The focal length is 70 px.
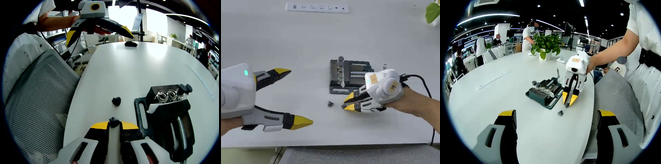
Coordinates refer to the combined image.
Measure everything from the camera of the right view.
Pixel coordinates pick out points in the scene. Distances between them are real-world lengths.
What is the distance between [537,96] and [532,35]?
167.5cm

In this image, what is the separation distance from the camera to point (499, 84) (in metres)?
0.33

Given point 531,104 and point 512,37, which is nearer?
point 531,104

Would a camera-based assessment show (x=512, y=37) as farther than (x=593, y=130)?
Yes

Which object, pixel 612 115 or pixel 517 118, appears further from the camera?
pixel 517 118

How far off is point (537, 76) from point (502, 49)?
0.93 meters

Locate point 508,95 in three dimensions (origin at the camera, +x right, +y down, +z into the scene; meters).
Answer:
(-0.215, 0.071, 0.278)

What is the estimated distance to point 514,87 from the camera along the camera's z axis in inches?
12.97

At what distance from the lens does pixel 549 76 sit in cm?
45.9

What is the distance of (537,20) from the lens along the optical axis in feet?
12.43

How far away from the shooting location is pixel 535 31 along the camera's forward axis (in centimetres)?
142.3

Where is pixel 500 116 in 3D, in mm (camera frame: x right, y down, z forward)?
(-72, 48, 65)

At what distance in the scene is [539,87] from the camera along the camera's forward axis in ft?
0.89

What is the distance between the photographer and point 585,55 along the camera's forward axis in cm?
21.3

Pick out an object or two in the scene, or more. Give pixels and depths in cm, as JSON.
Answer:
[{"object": "dark vise", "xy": [541, 95], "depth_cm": 25.1}]

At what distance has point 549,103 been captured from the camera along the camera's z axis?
0.27m

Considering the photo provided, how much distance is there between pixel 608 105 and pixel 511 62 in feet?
2.81

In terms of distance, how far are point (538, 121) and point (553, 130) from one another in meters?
0.06
